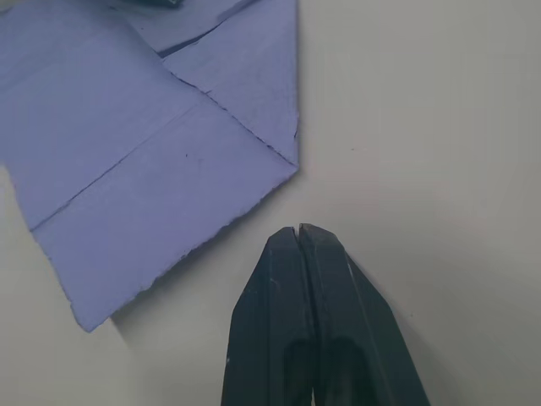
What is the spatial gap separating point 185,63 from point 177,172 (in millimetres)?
53

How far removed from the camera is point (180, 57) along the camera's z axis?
144mm

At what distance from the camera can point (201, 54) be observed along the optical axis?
140 mm

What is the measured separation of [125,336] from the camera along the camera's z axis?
0.105m

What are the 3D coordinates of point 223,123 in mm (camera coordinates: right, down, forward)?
(-18, -29, 126)

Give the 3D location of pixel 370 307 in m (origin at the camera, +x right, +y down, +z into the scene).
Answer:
(0.019, 0.021, 0.063)

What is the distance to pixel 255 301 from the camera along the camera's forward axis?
0.213 ft

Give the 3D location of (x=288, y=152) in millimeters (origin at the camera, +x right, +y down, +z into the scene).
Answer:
(6, -16, 114)

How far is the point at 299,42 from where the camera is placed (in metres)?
0.131

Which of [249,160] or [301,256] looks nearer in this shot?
[301,256]

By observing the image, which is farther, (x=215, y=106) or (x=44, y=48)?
(x=44, y=48)

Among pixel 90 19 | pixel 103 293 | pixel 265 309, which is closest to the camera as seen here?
pixel 265 309

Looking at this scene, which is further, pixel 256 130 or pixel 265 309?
pixel 256 130

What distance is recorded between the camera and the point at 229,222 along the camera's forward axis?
0.353ft

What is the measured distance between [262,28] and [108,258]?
0.344 ft

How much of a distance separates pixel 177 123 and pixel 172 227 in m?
0.046

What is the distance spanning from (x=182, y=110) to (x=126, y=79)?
4.0cm

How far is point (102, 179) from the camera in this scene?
129mm

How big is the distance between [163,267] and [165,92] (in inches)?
3.10

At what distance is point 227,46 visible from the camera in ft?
0.444

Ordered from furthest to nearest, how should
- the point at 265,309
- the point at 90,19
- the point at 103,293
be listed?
the point at 90,19
the point at 103,293
the point at 265,309

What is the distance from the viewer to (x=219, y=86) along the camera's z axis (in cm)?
13.1
